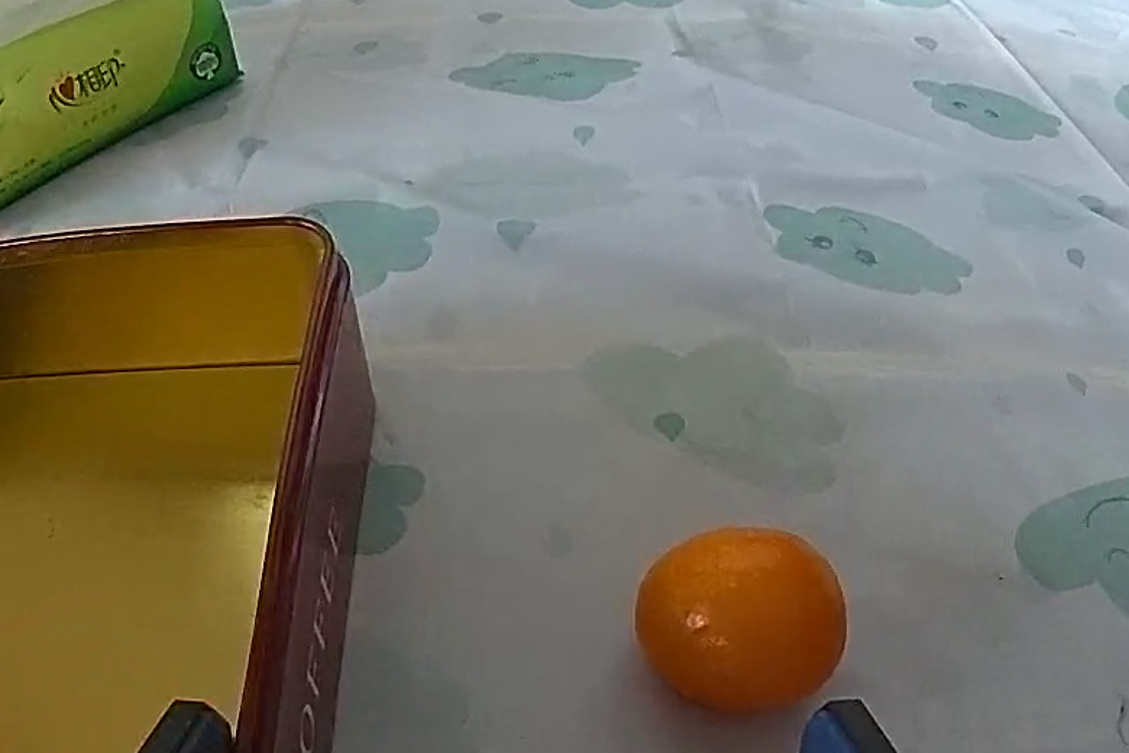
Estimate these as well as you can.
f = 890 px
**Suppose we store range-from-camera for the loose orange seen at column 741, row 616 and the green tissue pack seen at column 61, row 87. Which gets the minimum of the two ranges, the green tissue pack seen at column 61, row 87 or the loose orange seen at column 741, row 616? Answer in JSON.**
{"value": "the loose orange"}

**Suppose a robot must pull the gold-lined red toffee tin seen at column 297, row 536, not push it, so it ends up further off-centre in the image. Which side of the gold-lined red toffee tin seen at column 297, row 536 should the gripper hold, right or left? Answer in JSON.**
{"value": "left"}

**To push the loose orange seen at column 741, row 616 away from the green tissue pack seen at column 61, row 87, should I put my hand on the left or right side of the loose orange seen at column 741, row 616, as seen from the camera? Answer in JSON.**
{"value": "left"}

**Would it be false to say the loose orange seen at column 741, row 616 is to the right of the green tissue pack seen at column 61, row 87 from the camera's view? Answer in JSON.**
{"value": "no"}

